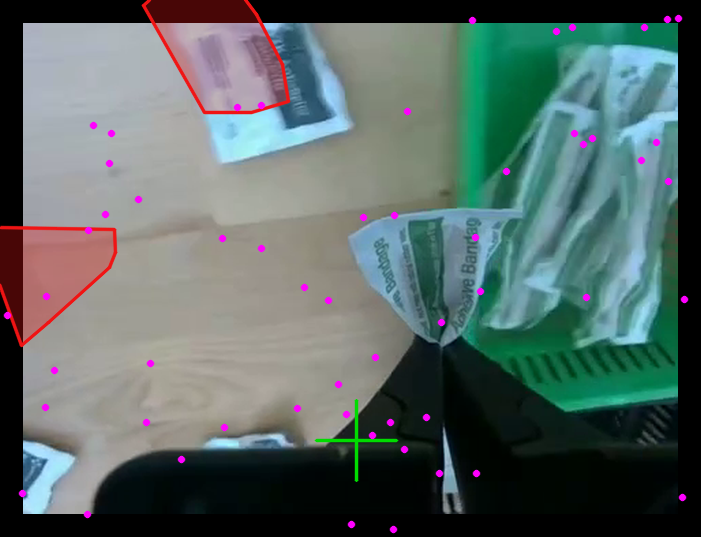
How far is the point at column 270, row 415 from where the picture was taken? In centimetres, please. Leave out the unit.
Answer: 22.2
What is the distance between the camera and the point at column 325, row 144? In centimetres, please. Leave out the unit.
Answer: 17.0
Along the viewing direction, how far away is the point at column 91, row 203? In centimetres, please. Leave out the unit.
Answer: 17.4
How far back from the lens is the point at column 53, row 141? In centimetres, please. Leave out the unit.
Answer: 16.4
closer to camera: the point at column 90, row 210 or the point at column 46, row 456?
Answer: point at column 90, row 210
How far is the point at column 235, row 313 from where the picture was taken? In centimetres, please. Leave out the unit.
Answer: 19.7
